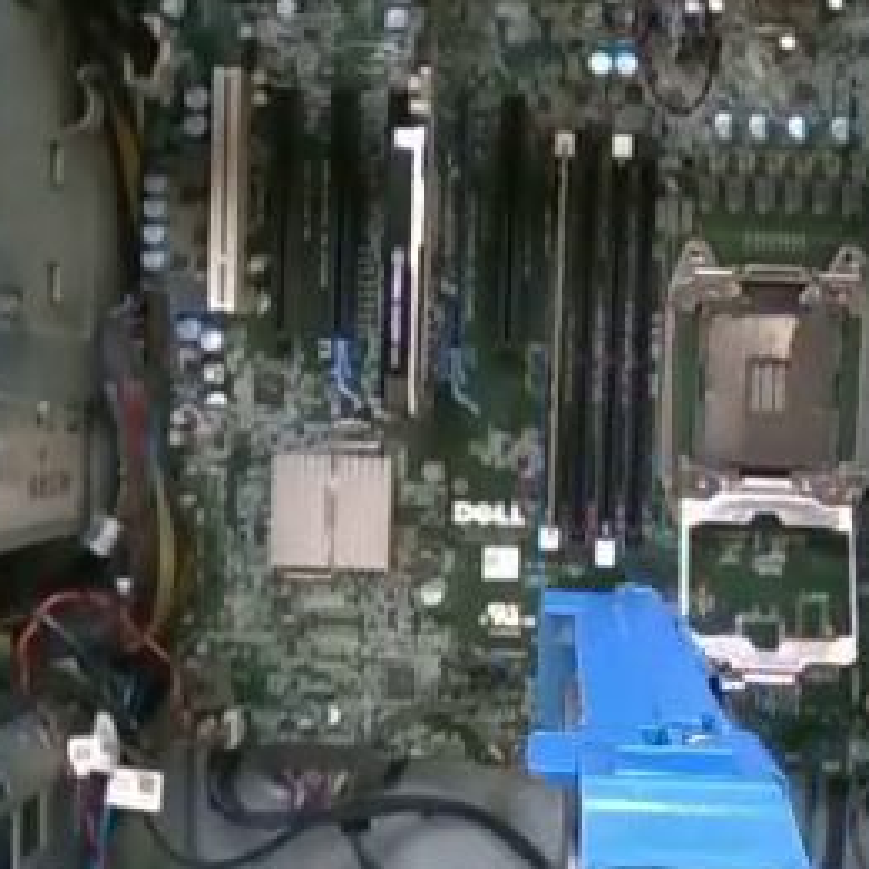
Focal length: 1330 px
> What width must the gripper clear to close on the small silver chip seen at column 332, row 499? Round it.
2 in
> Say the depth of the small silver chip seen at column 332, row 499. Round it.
19 in
